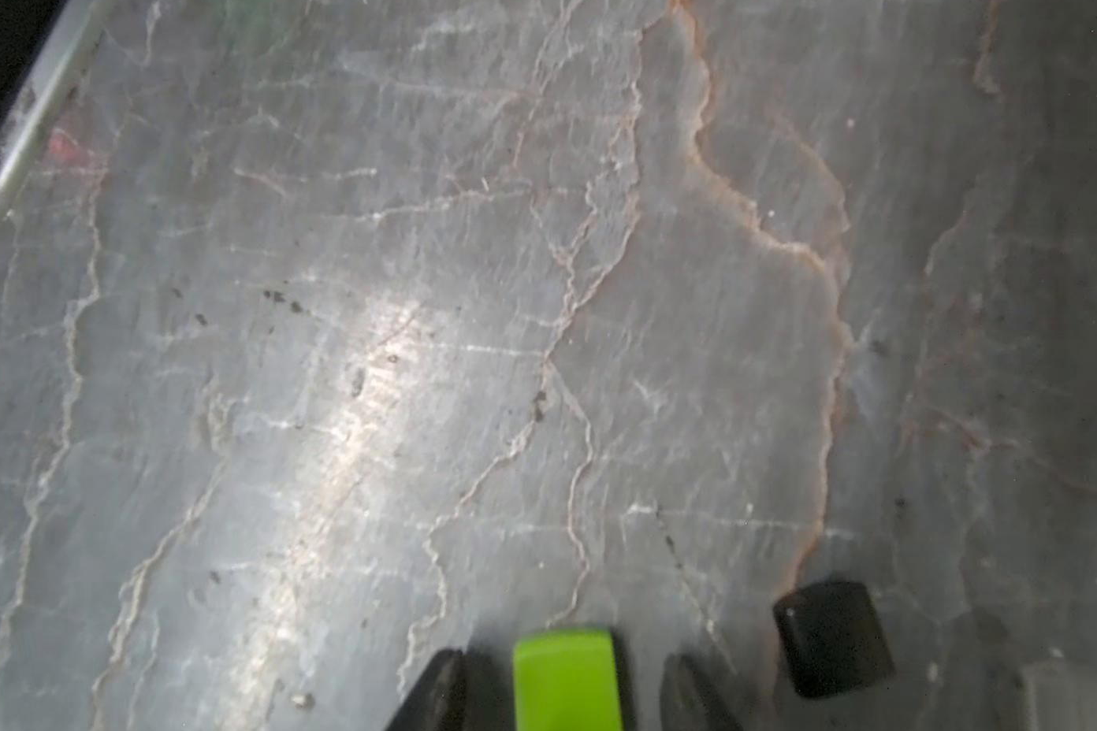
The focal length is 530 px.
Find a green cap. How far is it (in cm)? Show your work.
Pixel: (566, 692)
Edges: (515, 697), (617, 687)
Size in pixels = sqrt((617 - 515)**2 + (697 - 687)**2) = 102 px
Actual size ~ 1.8 cm
Distance from the camera = focal length * actual size / size in pixels = 530 * 1.8 / 102 = 9.4 cm
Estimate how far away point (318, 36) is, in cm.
11.7
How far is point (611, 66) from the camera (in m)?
0.113
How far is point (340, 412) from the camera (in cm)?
10.6
